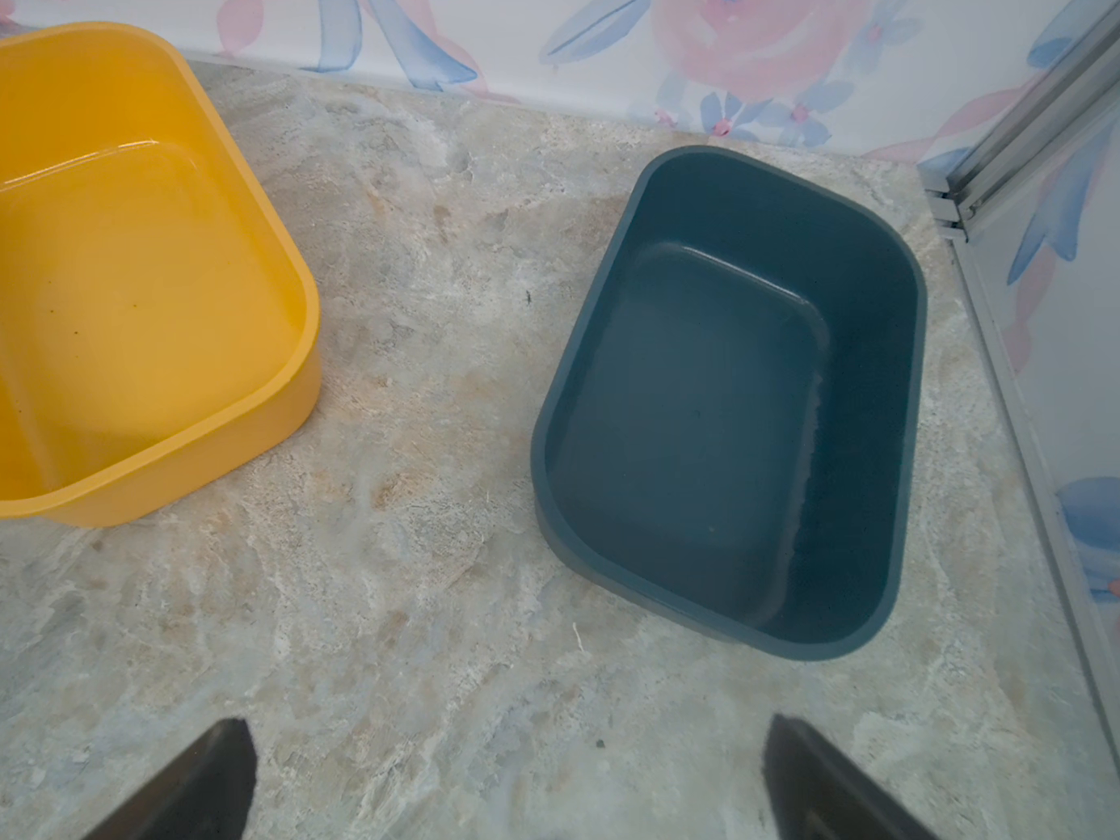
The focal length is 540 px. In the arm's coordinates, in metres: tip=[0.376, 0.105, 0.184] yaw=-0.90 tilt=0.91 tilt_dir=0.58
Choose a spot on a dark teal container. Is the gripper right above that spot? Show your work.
Dark teal container: pixel (721, 457)
Going straight down, the gripper lands at: (464, 726)
Offset right in the picture ≈ 0.143 m
Offset up in the picture ≈ 0.129 m
Picture right, in the arm's axes = (cos(yaw), sin(yaw)) = (cos(-0.90), sin(-0.90)) = (0.622, -0.783)
Picture up, in the arm's axes = (-sin(yaw), cos(yaw)) = (0.783, 0.622)
Move = offset right × picture right + offset up × picture up = 0.143 × (0.622, -0.783) + 0.129 × (0.783, 0.622) = (0.190, -0.032) m
Target = tip + move = (0.376, 0.105) + (0.190, -0.032) = (0.566, 0.073) m
Length of the move = √(0.190² + (-0.032)²) = 0.193 m
Lined up (within 0.02 m)? 0.193 ≥ 0.02, so no
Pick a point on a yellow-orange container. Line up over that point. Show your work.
Yellow-orange container: pixel (79, 282)
Going straight down, the gripper lands at: (464, 726)
Offset right in the picture ≈ -0.220 m
Offset up in the picture ≈ 0.210 m
Picture right, in the arm's axes = (cos(yaw), sin(yaw)) = (cos(-0.90), sin(-0.90)) = (0.622, -0.783)
Picture up, in the arm's axes = (-sin(yaw), cos(yaw)) = (0.783, 0.622)
Move = offset right × picture right + offset up × picture up = -0.220 × (0.622, -0.783) + 0.210 × (0.783, 0.622) = (0.028, 0.303) m
Target = tip + move = (0.376, 0.105) + (0.028, 0.303) = (0.404, 0.408) m
Length of the move = √(0.028² + 0.303²) = 0.304 m
Already lined up (within 0.02 m)? 0.304 ≥ 0.02, so no
